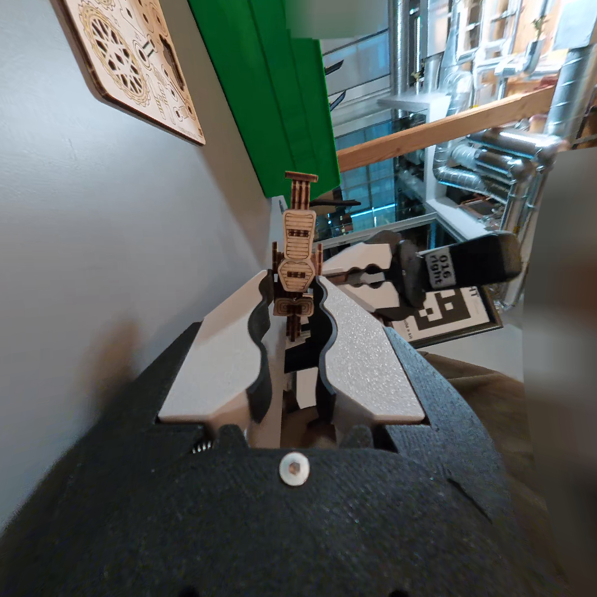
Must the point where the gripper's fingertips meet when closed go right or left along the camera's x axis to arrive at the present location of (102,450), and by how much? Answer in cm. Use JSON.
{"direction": "left", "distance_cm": 4.4}

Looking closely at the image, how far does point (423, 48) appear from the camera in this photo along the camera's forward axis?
150.24 inches

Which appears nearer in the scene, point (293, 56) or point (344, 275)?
point (344, 275)

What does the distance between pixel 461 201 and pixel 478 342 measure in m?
2.239

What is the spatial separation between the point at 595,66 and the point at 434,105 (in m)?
1.970

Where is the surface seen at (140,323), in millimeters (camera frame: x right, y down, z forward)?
(-60, 10, 96)

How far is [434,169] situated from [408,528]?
452.0cm

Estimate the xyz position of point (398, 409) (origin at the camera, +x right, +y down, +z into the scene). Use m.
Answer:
(0.026, 0.029, 0.065)

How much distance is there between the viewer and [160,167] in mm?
128

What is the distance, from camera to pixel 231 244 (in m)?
0.198

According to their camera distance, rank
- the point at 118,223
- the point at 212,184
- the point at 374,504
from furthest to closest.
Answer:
1. the point at 212,184
2. the point at 118,223
3. the point at 374,504

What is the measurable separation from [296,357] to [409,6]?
610.8cm

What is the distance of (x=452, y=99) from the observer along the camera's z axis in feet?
10.181

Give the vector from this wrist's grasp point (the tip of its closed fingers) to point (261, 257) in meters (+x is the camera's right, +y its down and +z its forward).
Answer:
(-0.039, -0.030, 0.118)

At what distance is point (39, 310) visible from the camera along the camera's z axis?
0.065 metres

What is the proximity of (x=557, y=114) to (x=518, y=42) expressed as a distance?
1.523 meters

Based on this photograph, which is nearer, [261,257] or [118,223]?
[118,223]

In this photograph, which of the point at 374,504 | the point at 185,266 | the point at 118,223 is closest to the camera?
the point at 374,504

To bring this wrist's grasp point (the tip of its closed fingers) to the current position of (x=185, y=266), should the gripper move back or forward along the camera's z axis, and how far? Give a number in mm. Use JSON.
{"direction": "back", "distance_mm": 21}

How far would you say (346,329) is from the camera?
0.304 ft

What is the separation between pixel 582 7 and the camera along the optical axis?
1568 mm

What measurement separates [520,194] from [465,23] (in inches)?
100.94

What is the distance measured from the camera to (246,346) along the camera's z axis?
84 millimetres

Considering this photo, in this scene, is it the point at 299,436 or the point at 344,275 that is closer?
the point at 344,275

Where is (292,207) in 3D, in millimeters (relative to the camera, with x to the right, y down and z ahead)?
(-3, -45, 124)

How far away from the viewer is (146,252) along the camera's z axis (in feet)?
0.349

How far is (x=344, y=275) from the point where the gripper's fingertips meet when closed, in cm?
6.6
